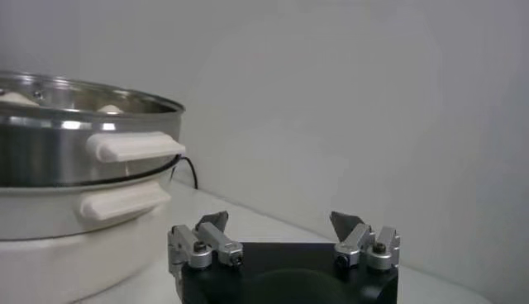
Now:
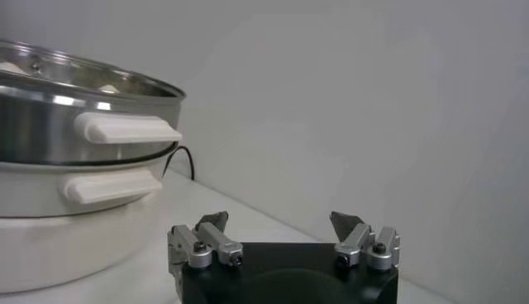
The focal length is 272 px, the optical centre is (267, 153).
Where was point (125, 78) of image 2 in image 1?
[124, 96]
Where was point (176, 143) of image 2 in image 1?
[179, 155]
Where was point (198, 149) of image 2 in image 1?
[200, 157]
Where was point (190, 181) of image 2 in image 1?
[194, 189]
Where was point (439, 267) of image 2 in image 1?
[442, 252]
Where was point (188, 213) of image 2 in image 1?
[195, 222]
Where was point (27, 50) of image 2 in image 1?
[30, 79]
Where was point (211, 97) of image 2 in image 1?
[207, 107]
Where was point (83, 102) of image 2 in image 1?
[90, 125]
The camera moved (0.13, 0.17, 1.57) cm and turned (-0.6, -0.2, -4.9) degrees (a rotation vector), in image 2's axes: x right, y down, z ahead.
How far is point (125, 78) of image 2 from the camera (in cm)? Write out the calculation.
In image 1: (124, 96)
Lens distortion: small
Without the rotation = (124, 96) rotated by (0.6, 0.2, 4.9) degrees = (130, 81)
Parallax in x = 130 - 125 = 5 px, too small to triangulate
Estimated depth ≈ 45.0 cm
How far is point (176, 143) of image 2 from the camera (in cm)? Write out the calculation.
In image 1: (179, 155)
Lens distortion: small
Without the rotation = (179, 155) rotated by (0.6, 0.2, 4.9) degrees = (180, 145)
Parallax in x = 180 - 176 = 4 px, too small to triangulate
Estimated depth ≈ 37.0 cm
